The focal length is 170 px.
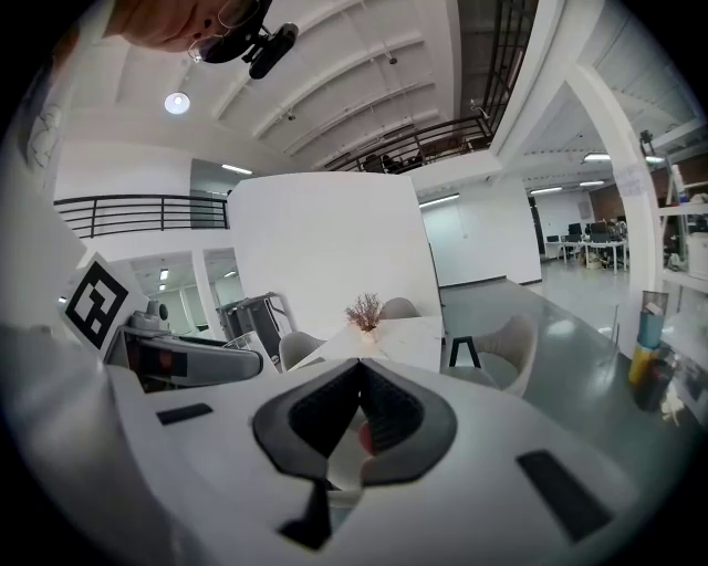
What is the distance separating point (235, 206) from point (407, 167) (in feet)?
13.517

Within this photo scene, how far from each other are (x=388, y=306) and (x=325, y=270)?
1.175 metres

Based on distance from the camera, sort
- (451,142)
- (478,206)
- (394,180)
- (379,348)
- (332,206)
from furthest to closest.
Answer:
(478,206) > (451,142) > (332,206) > (394,180) > (379,348)

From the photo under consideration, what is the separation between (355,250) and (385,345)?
4.724ft

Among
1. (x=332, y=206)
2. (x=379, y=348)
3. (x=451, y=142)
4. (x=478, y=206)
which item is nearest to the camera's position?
(x=379, y=348)

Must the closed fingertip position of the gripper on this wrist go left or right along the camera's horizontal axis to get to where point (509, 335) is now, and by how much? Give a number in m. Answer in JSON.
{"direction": "right", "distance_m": 0.758}

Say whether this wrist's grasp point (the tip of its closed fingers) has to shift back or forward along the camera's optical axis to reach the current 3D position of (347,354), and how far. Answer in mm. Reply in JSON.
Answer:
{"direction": "forward", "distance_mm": 699}

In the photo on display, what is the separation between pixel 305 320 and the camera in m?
2.760

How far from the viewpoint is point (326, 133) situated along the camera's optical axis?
14.077ft

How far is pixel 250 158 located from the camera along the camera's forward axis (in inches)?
155.90

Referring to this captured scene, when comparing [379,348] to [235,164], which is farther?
[235,164]

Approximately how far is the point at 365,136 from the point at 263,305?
5506mm

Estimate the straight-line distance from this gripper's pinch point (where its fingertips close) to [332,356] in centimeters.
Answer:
79.6

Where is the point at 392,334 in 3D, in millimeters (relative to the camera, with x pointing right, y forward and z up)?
(197, 948, -326)

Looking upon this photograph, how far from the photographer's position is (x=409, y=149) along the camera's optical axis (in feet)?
10.191

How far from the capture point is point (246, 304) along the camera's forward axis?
7.899 feet

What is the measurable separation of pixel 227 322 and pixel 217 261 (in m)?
2.154

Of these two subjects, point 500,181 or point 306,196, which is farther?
point 500,181

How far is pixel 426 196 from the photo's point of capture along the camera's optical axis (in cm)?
353.4

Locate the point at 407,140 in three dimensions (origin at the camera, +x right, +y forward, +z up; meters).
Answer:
(1.079, 2.998, 3.052)

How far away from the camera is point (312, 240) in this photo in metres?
2.374

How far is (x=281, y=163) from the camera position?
4890 millimetres

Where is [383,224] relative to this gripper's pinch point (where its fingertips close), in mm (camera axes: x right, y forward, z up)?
(288, 1739, 671)

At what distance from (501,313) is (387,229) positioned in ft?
7.132

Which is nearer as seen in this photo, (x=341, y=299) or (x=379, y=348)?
(x=379, y=348)

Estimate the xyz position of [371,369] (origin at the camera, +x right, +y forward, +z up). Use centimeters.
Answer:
(0.7, 8.9, -5.2)

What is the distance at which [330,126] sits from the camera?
393.5 cm
